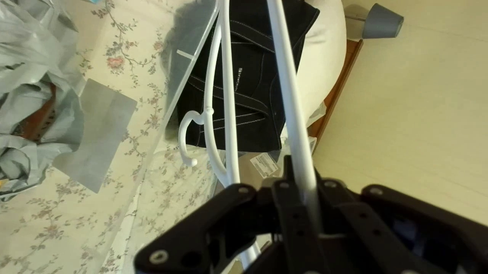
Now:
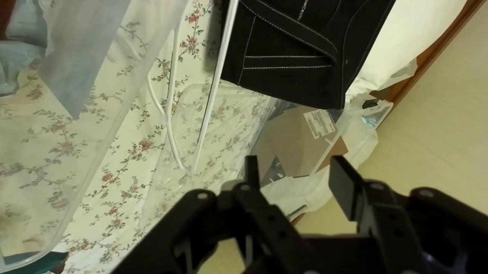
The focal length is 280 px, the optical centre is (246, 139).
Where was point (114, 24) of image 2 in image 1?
[125, 119]
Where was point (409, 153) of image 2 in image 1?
[340, 175]
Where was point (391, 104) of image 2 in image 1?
[315, 139]
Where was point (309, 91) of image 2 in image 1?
[253, 140]
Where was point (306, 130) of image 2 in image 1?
[255, 173]
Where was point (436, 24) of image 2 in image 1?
[329, 76]
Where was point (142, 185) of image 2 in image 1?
[118, 256]
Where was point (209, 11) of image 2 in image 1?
[166, 93]
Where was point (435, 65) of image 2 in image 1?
[339, 103]
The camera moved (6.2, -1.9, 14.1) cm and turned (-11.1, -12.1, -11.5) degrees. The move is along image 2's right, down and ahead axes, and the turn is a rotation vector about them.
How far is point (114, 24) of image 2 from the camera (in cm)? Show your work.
Same point in image 1: (125, 119)
Lens distortion: small
Corrected for the turn = (125, 119) rotated by (11.1, 12.1, 11.5) degrees = (198, 49)
Shift in x = 198 - 114 = 84 px
Pixels from centre = 198 - 246 = -48 px
Depth = (focal length * move right - pixels from centre * move ahead) / shift = (280 * 6.2 - (-48) * 14.1) / 84 = (1736 - (-676.8)) / 84 = 2412.8 / 84 = 28.7 cm
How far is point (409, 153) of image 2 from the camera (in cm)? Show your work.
Same point in image 1: (340, 175)
Lens distortion: small
Corrected for the turn = (340, 175) rotated by (11.1, 12.1, 11.5) degrees = (405, 147)
Shift in y = 147 - 153 = -6 px, too small to triangulate
Depth ~ 157.2 cm
